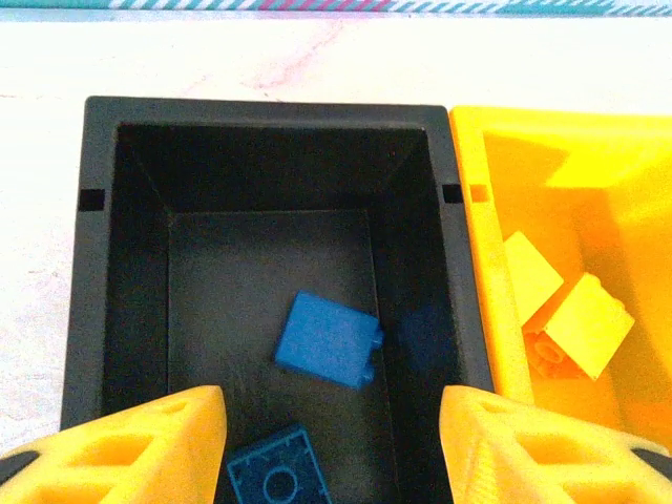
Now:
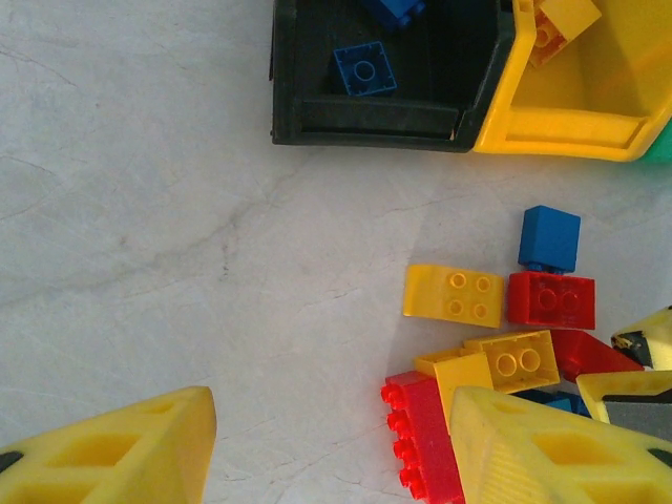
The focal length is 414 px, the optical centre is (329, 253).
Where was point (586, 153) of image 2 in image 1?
out of view
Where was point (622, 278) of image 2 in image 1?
out of view
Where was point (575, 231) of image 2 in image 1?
out of view
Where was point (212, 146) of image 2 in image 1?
out of view
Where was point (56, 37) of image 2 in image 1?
out of view
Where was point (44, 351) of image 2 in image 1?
out of view
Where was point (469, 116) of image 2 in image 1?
out of view
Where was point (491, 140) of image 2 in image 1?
out of view
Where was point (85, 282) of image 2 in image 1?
out of view
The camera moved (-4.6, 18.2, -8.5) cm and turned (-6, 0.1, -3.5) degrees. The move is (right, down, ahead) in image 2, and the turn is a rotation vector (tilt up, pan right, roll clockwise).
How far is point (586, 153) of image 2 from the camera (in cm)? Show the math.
Same point in image 1: out of view, so can't triangulate
Estimated depth: about 26.2 cm
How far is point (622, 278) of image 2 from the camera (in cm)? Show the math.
Same point in image 1: out of view, so can't triangulate
Estimated depth: about 28.9 cm
